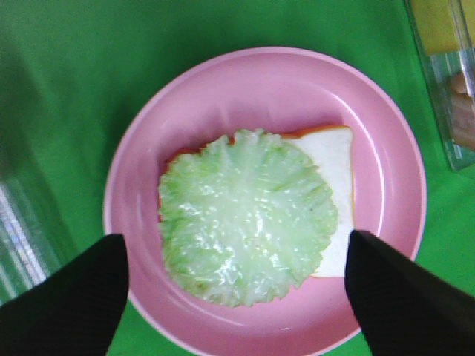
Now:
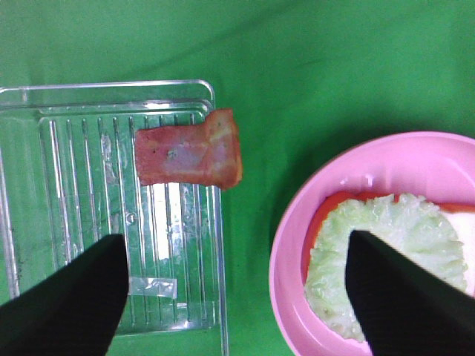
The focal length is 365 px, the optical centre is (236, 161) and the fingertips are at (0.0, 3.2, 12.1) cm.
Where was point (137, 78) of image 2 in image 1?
out of view
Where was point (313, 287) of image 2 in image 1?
[175, 264]
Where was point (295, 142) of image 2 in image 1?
[107, 106]
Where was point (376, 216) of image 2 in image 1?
[217, 165]
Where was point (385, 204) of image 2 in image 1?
[222, 148]
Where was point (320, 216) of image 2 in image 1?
[158, 183]
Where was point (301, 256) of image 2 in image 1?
[158, 234]
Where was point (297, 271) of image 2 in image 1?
[159, 252]
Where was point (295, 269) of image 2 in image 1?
[157, 250]
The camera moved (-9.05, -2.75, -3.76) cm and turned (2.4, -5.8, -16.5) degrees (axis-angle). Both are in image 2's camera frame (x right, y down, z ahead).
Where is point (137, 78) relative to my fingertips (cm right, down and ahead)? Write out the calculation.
In image 1: out of view, so can't triangulate
Depth by eye ≈ 26.5 cm
Right of the camera = (x - centre x) · depth / focal length = (137 - 236) · 26.5 / 365 = -7.2 cm
Down from the camera = (y - centre y) · depth / focal length = (78 - 161) · 26.5 / 365 = -6.0 cm
From the fingertips = (right, down, depth) - fingertips = (-7.2, -6.0, 26.5) - (0.0, 3.2, 12.1) = (-7.2, -9.2, 14.4) cm
Between the fingers? no
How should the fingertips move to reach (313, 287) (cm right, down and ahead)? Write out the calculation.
In image 1: (175, 264)
Lens distortion: small
Corrected for the turn = (175, 264) rotated by (-2.4, 5.8, 16.5) degrees = (183, 262)
Parallax in x = 183 - 313 = -130 px
Pixels from centre = 183 - 236 = -53 px
Depth = (focal length · move right - pixels from centre · move ahead) / parallax = (365 · (-9.05) - (-53) · (-3.76)) / (-130) = (-3303.25 - 199.28) / (-130) = -3502.53 / (-130) = 26.9 cm
Right of the camera = (x - centre x) · depth / focal length = (313 - 236) · 26.9 / 365 = 5.7 cm
Down from the camera = (y - centre y) · depth / focal length = (287 - 161) · 26.9 / 365 = 9.3 cm
From the fingertips = (right, down, depth) - fingertips = (5.7, 9.3, 26.9) - (0.0, 3.2, 12.1) = (5.7, 6.1, 14.8) cm
Between the fingers? no
